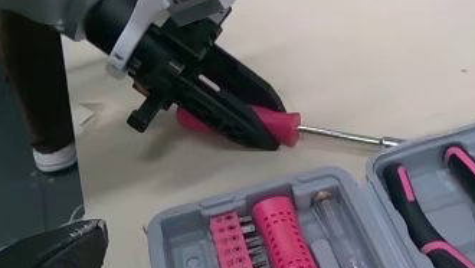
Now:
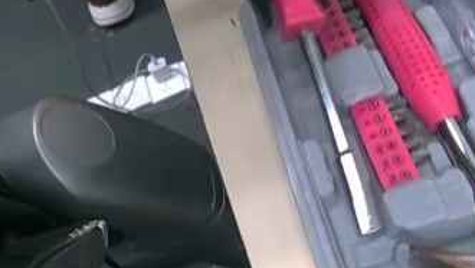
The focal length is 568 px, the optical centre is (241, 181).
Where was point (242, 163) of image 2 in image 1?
out of view
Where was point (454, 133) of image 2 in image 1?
out of view
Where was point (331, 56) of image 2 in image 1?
out of view
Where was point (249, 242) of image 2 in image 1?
out of view
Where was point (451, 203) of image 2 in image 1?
out of view
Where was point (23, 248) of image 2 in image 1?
on the gripper
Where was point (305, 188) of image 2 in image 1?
out of view
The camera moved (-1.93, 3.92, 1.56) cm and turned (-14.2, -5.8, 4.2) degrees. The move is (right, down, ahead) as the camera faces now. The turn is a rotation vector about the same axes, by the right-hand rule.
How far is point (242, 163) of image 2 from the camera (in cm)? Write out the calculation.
Same point in image 1: out of view, so can't triangulate
Depth by eye: about 27.8 cm
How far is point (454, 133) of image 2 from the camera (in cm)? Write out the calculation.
Same point in image 1: out of view, so can't triangulate
Depth by eye: about 24.0 cm
